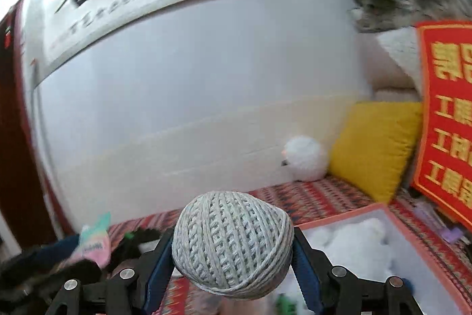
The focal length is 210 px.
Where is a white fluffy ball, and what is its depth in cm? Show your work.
Location: (306, 157)
Edge pixels: (297, 136), (315, 180)
Size in the image = √((315 - 297)² + (180 - 136)²) = 48 px
Physical size ≈ 18.7 cm
Depth = focal length · physical size / size in the image = 210 · 18.7 / 48 = 81.8 cm
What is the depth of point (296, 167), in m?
0.786
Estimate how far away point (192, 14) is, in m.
0.646
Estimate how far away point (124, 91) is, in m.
0.737
